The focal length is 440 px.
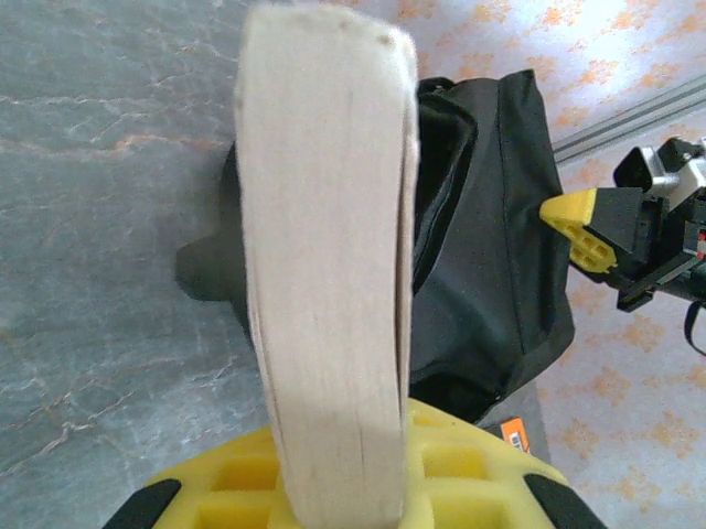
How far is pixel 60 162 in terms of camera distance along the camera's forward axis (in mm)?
262

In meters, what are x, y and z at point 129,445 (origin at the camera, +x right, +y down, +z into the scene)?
(-0.124, 0.103, 0.245)

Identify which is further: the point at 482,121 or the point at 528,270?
the point at 528,270

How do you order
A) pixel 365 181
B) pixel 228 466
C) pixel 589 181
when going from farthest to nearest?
pixel 589 181
pixel 228 466
pixel 365 181

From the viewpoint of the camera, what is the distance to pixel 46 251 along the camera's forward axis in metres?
0.243

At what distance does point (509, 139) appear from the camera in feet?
1.111

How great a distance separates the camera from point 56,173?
0.848 feet

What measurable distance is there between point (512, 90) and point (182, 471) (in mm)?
353

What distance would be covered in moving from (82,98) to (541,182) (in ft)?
1.105

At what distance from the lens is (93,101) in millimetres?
288

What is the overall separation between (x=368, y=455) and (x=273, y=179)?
0.035 meters

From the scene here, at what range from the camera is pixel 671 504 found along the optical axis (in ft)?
1.882

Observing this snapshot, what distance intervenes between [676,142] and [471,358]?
0.233 meters

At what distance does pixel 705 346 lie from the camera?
59.1cm

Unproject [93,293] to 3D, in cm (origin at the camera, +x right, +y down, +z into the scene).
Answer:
(-15.0, 1.7, 25.4)

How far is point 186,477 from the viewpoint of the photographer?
66 mm

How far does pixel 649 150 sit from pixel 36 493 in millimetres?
468

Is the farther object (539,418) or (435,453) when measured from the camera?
(539,418)

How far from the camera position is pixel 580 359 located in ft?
2.265

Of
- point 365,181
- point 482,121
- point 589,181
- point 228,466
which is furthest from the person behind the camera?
point 589,181

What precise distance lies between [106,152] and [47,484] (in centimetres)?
19.7

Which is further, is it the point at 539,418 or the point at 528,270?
the point at 539,418

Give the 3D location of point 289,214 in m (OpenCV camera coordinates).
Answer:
(-0.006, -0.005, 0.046)
